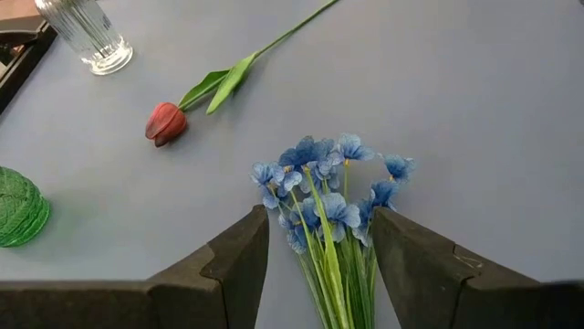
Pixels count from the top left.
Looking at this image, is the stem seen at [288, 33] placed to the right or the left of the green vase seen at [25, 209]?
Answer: Right
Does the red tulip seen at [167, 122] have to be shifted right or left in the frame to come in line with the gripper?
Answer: Right
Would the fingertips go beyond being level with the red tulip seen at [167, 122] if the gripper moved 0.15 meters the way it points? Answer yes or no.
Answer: No
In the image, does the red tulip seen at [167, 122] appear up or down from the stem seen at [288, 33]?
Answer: Down
